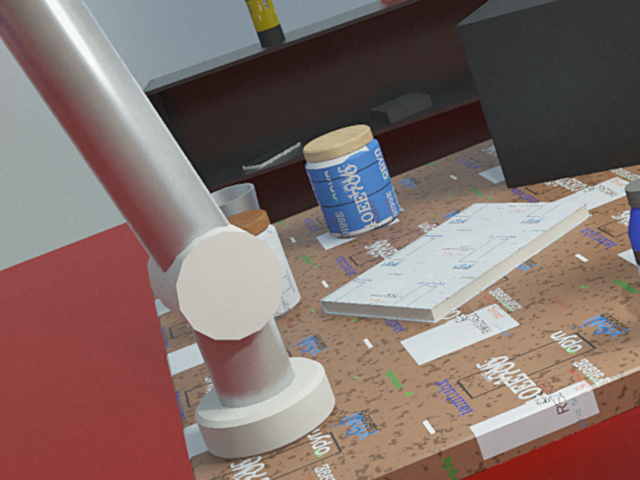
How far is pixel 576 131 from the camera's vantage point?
140.5 centimetres

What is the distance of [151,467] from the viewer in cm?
307.2

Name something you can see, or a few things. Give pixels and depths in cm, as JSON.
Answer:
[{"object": "book", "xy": [455, 261], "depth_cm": 125.3}]

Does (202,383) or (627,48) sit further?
(627,48)

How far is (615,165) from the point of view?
1402 mm

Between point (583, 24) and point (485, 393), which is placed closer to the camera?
point (485, 393)

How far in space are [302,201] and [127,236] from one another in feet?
7.232

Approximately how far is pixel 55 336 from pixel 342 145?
3084 mm

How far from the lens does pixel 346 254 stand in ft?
4.739

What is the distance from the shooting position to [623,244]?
46.70 inches

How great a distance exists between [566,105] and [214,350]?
55.9cm

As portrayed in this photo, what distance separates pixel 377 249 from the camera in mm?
1423

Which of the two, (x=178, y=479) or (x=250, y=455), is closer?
(x=250, y=455)

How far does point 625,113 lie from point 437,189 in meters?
0.273

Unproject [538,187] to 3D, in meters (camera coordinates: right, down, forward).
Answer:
(0.239, -0.057, 1.436)

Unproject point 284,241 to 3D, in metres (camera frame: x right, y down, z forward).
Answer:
(-0.043, 0.002, 1.580)

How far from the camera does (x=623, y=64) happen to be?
4.440 ft

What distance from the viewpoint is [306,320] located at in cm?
128.5
